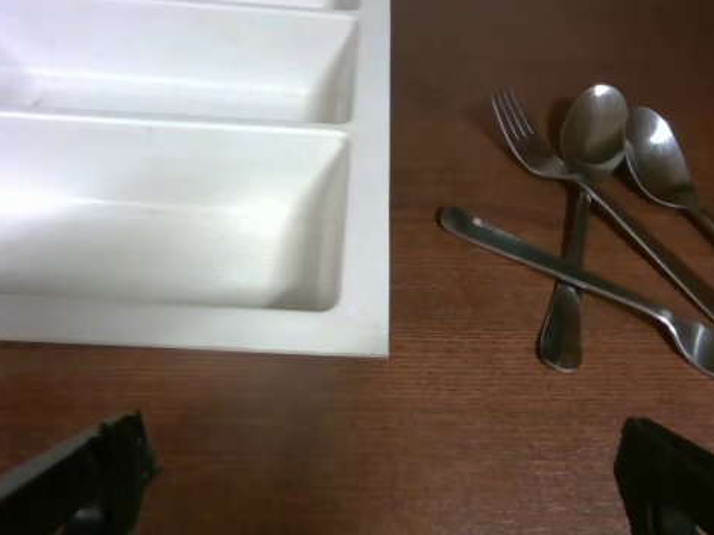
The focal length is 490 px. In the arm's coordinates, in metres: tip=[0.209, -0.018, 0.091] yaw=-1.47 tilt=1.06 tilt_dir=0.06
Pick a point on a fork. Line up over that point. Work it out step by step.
Fork: pixel (529, 148)
Where the gripper would land: (356, 523)
Offset right in the image ≈ 0.099 m
Offset up in the image ≈ 0.206 m
Image right, in the arm's axes = (cos(yaw), sin(yaw)) = (cos(-1.47), sin(-1.47)) = (0.101, -0.995)
Image up, in the arm's axes = (-sin(yaw), cos(yaw)) = (0.995, 0.101)
Move = offset right × image right + offset up × image up = 0.099 × (0.101, -0.995) + 0.206 × (0.995, 0.101) = (0.215, -0.078) m
New position = tip + move = (0.209, -0.018) + (0.215, -0.078) = (0.424, -0.096) m
Length of the move = √(0.215² + (-0.078)²) = 0.229 m
Lined up to begin with (within 0.02 m)? 0.229 ≥ 0.02, so no
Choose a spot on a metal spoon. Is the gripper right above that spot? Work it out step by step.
Metal spoon: pixel (653, 155)
Where the gripper would land: (356, 523)
Offset right in the image ≈ 0.165 m
Offset up in the image ≈ 0.188 m
Image right, in the arm's axes = (cos(yaw), sin(yaw)) = (cos(-1.47), sin(-1.47)) = (0.101, -0.995)
Image up, in the arm's axes = (-sin(yaw), cos(yaw)) = (0.995, 0.101)
Move = offset right × image right + offset up × image up = 0.165 × (0.101, -0.995) + 0.188 × (0.995, 0.101) = (0.204, -0.145) m
New position = tip + move = (0.209, -0.018) + (0.204, -0.145) = (0.413, -0.163) m
Length of the move = √(0.204² + (-0.145)²) = 0.250 m
Lined up (within 0.02 m)? 0.250 ≥ 0.02, so no
